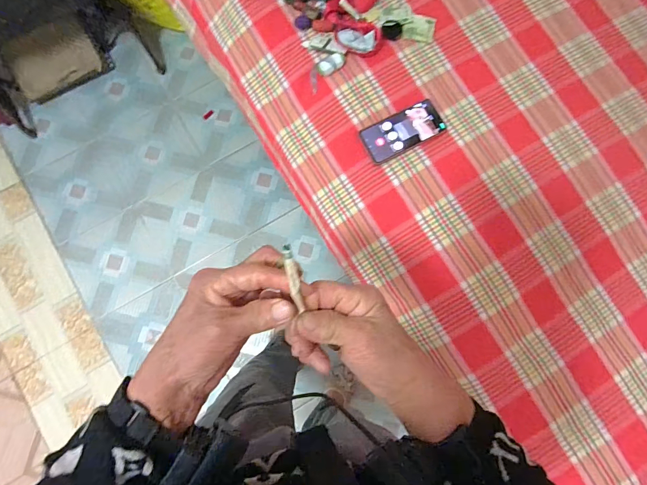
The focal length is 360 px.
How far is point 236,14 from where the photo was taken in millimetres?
753

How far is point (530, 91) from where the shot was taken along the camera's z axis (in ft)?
2.45

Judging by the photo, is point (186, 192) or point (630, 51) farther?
point (186, 192)

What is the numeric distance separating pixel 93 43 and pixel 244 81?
1.03 meters

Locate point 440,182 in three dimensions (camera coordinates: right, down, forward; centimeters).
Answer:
(22.6, -11.5, 69.7)

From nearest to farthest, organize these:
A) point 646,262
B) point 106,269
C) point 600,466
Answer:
point 600,466 < point 646,262 < point 106,269

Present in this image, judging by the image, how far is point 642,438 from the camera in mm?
668

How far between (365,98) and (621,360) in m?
0.70

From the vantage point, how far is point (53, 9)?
126.0 cm

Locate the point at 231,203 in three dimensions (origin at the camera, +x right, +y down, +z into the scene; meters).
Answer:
(-0.346, -0.147, 1.350)

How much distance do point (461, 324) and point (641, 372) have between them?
1.174 feet

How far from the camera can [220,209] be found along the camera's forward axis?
4.426ft

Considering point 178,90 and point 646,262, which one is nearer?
point 646,262

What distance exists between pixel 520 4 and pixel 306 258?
93.7cm

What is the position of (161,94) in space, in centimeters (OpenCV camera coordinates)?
(-65.1, -59.4, 144.9)

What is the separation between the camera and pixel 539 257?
68.2 cm

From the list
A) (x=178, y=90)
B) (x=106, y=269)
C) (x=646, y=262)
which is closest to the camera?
(x=646, y=262)

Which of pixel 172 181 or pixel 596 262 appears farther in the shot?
pixel 172 181

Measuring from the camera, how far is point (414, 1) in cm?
75.7

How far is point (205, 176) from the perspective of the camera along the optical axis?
1370mm

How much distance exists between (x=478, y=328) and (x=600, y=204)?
0.36m

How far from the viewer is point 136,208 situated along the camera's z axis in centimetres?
134.6

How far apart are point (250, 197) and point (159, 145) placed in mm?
425
